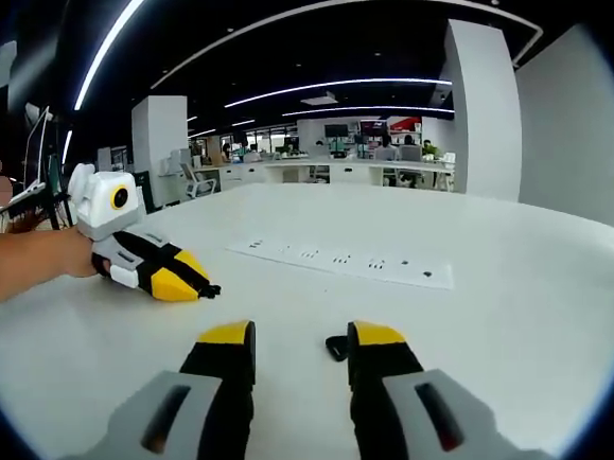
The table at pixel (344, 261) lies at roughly 281 millimeters from the camera.
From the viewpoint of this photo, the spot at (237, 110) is 4779 millimeters away.
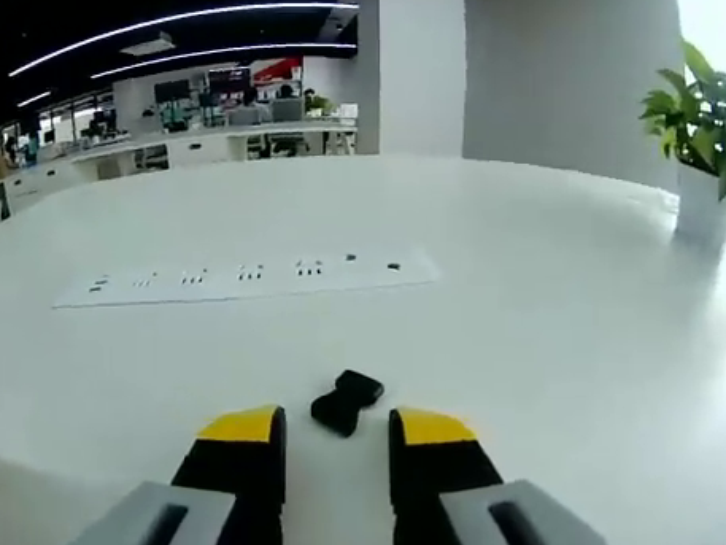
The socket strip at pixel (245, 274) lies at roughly 255 millimeters from the camera.
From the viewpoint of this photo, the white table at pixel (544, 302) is 227 millimeters away.
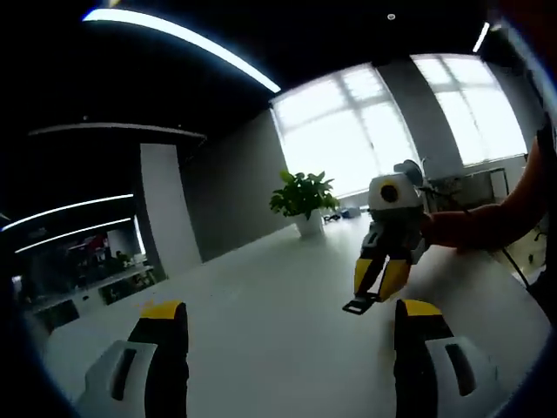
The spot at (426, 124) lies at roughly 1461 millimeters from the camera.
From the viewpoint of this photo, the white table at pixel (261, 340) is 213 millimeters away.
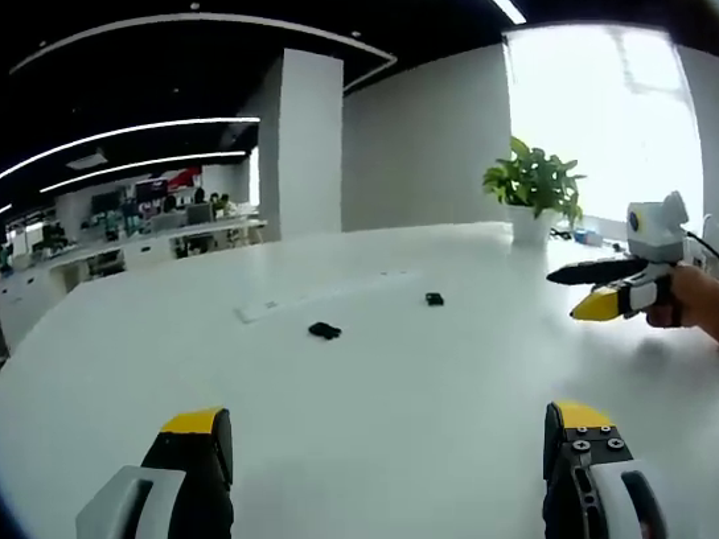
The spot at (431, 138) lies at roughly 2426 millimeters from the camera.
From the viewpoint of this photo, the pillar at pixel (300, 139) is 2338 millimeters away.
